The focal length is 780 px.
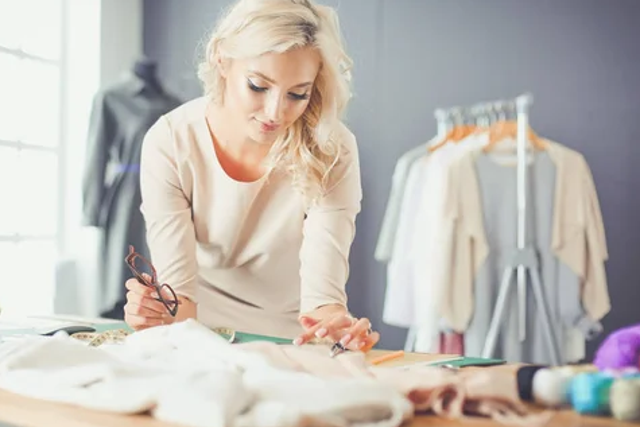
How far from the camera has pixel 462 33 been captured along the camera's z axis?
2644 mm

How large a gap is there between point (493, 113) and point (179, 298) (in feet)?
4.93

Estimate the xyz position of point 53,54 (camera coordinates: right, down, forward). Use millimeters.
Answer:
(-989, -589, 2845)

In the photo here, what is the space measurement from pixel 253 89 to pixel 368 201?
1.36 m

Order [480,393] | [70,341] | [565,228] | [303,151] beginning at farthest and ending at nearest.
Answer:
[565,228]
[303,151]
[70,341]
[480,393]

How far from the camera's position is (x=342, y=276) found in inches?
58.2

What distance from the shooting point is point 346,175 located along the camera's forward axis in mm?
1509

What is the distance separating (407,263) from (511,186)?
0.41 meters

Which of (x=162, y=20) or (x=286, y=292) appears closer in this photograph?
(x=286, y=292)

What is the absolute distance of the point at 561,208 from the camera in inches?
92.3

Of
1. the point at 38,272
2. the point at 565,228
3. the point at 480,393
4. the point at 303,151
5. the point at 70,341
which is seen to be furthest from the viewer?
the point at 38,272

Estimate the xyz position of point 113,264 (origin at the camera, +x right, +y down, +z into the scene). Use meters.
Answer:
(-0.71, 0.18, 2.66)

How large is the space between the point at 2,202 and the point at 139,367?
81.0 inches

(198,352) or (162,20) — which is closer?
(198,352)

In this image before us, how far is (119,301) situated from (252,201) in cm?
126

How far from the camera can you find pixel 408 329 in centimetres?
273

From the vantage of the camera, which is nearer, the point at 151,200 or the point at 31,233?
the point at 151,200

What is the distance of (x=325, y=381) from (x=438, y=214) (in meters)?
1.75

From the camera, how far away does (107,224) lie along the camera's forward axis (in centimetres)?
267

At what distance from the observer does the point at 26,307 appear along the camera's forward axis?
106 inches

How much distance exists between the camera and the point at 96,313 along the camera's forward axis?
269 cm

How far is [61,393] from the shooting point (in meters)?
0.71

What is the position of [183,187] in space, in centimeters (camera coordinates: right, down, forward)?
(-27, -5, 152)
